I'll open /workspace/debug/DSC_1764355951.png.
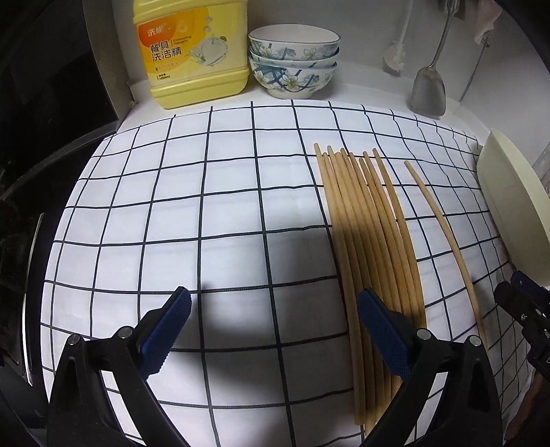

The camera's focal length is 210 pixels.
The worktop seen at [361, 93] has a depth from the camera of 28.8 centimetres.
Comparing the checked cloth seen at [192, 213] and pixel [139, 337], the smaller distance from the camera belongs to pixel [139, 337].
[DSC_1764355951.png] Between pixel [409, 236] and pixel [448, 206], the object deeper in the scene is pixel [448, 206].
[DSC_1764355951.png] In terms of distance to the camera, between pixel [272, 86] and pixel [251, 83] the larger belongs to pixel [251, 83].
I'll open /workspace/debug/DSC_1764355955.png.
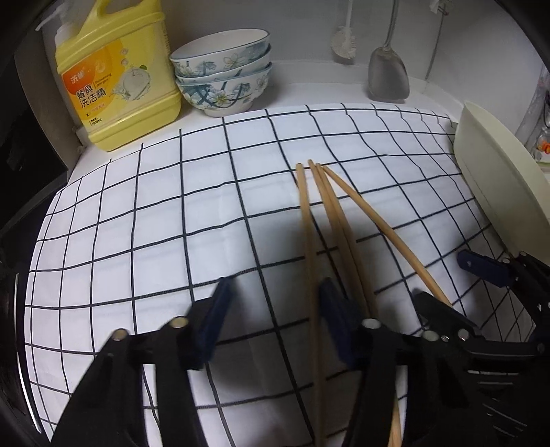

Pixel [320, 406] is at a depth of 8.6 centimetres.
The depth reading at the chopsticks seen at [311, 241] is 14.0 centimetres.
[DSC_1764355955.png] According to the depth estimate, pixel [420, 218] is 15.2 centimetres from the camera.
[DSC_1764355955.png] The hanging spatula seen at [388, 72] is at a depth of 22.4 centimetres.
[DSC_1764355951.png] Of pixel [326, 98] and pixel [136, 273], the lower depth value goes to pixel [136, 273].
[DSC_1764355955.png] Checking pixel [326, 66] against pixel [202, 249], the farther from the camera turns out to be pixel [326, 66].
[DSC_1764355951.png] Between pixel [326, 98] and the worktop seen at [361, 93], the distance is 8.6 centimetres.
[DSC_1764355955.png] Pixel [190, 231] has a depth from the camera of 14.5 centimetres.
